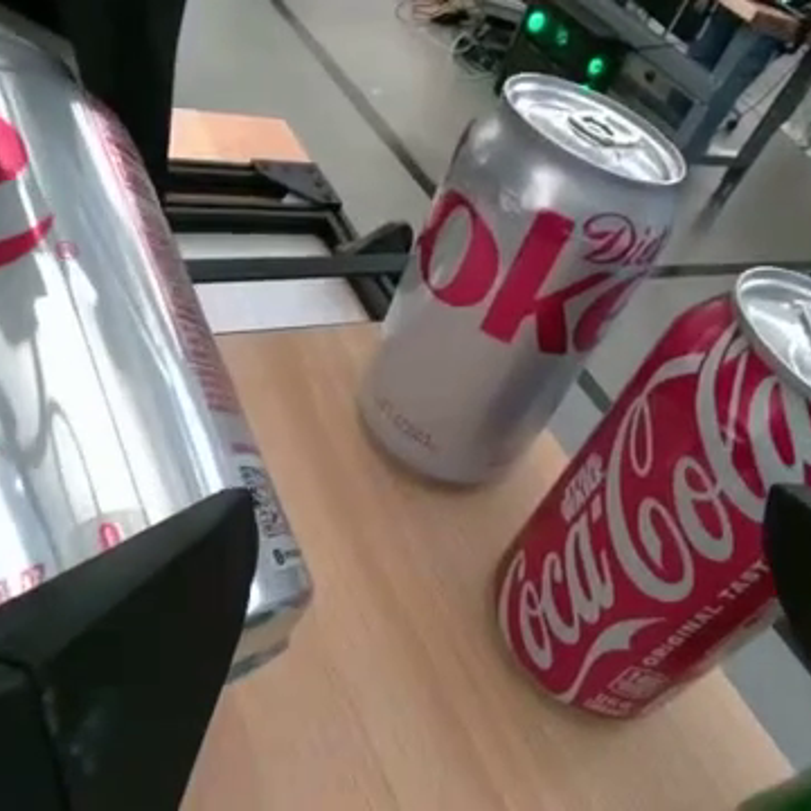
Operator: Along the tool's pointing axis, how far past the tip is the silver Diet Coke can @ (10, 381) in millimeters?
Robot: 7 millimeters
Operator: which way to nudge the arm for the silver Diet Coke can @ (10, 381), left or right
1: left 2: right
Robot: 1
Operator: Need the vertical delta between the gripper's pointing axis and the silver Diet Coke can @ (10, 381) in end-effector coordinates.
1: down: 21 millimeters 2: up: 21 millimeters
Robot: 2
